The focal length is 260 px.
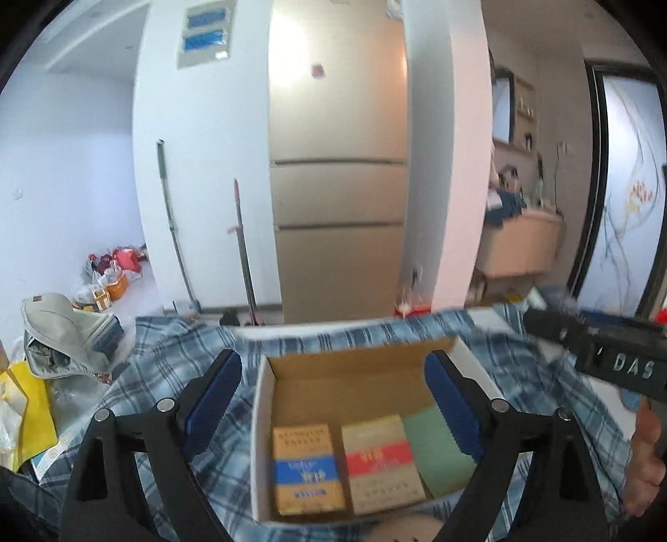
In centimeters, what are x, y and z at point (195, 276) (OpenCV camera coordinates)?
(-89.8, -3.1, 150.6)

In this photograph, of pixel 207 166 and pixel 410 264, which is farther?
pixel 410 264

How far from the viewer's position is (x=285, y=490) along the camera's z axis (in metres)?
0.153

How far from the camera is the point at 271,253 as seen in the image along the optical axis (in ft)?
4.961

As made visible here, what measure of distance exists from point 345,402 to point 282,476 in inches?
4.52

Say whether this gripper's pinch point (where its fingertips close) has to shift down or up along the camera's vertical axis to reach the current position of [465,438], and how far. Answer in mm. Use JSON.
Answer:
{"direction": "down", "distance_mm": 17}

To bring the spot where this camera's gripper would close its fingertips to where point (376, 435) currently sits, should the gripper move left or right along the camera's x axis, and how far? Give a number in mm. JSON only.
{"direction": "right", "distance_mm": 39}

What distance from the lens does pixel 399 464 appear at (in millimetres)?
171

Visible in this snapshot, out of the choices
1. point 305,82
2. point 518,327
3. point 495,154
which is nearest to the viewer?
point 518,327

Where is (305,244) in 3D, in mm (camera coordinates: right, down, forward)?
(-106, -145, 984)

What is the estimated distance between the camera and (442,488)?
0.511 ft

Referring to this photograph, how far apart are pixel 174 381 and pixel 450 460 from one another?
30.7 cm

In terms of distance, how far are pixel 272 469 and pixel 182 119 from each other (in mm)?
1603

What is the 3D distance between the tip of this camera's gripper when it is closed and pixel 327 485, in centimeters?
13.2

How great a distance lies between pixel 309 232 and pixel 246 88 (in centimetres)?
94.3

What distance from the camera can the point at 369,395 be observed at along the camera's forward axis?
268 millimetres

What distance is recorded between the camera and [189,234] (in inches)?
53.98

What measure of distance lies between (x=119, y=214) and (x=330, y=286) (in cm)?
287.0

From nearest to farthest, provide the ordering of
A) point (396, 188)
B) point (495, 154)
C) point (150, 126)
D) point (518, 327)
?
point (518, 327)
point (396, 188)
point (150, 126)
point (495, 154)

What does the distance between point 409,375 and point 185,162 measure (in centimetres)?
151.4

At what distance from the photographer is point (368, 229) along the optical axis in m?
0.988

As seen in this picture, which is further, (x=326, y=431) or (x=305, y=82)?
(x=305, y=82)

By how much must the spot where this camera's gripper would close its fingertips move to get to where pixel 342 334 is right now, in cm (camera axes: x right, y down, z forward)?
(1.5, 4.3, 24.3)

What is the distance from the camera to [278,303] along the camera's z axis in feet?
5.486

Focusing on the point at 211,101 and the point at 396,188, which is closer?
the point at 396,188

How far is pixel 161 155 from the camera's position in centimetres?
110.7

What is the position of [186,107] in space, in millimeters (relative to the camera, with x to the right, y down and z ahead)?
(-824, -981, 1019)
